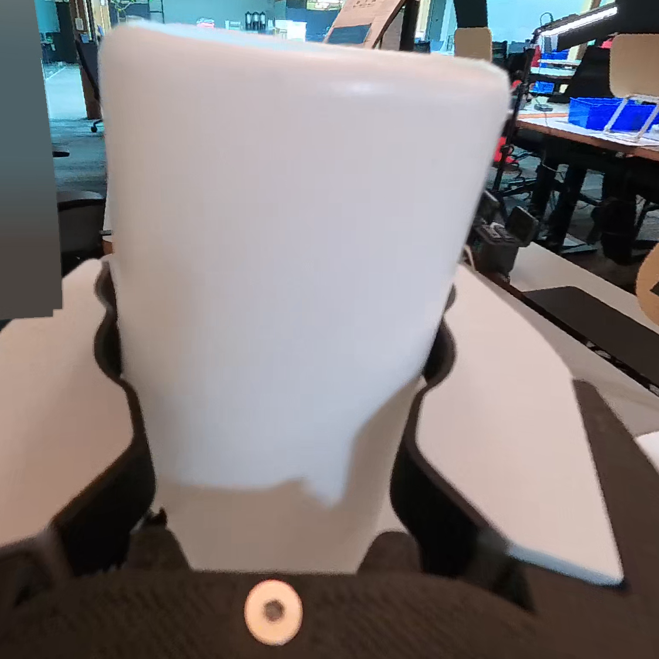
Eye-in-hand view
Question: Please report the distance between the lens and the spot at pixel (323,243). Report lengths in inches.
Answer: 2.9

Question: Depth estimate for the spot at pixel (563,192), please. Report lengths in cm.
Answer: 257.2

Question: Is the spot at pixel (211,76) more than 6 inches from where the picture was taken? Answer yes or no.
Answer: No.

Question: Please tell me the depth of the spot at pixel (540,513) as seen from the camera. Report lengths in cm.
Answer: 7.1

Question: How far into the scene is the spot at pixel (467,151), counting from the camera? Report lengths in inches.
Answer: 2.9

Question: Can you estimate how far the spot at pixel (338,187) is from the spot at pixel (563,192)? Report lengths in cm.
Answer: 286.6

